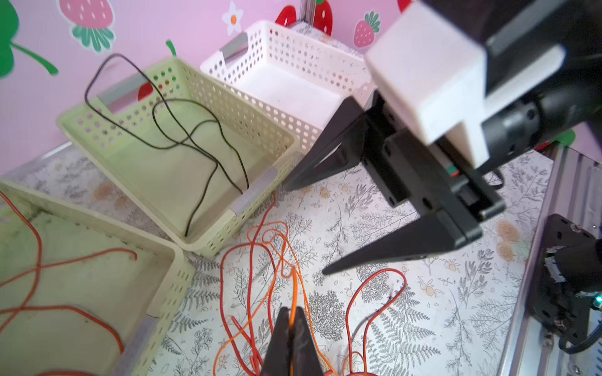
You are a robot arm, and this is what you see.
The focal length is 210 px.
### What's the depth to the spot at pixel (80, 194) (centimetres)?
Estimated at 34.0 cm.

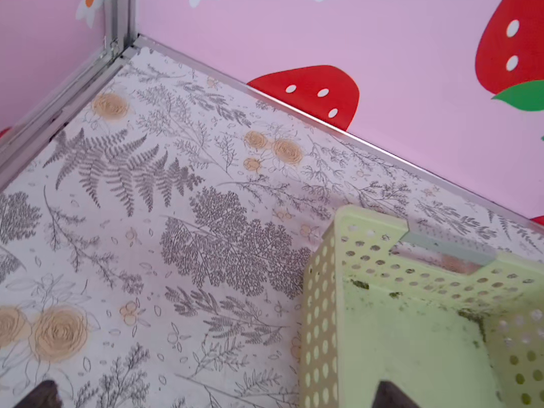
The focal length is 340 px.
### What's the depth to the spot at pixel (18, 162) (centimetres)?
Estimated at 29.7 cm.

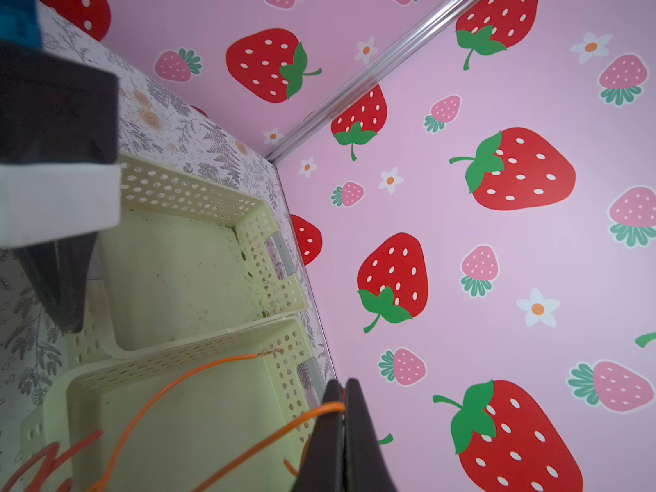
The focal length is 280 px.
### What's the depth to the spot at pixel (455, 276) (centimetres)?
Estimated at 54.9 cm.

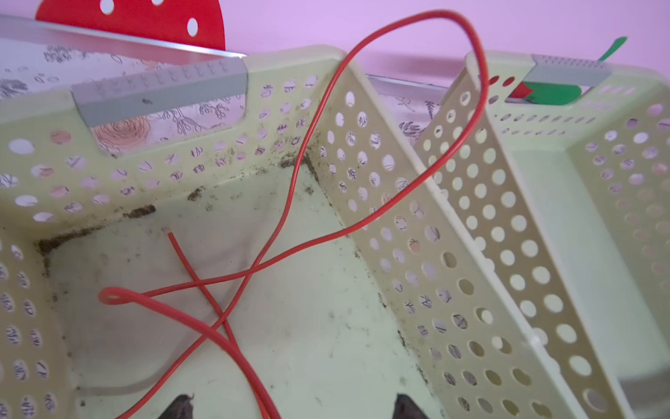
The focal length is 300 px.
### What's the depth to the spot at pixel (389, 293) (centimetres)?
Estimated at 20.9 cm.

